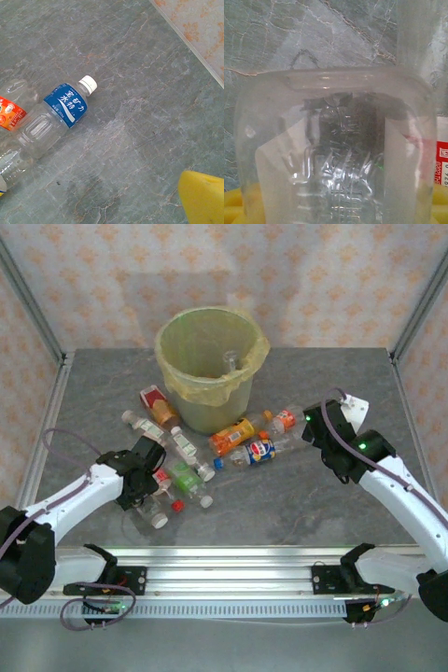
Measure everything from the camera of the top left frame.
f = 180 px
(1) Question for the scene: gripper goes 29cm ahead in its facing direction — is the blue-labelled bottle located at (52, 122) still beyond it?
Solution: No
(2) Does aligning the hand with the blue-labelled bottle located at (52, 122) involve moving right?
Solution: No
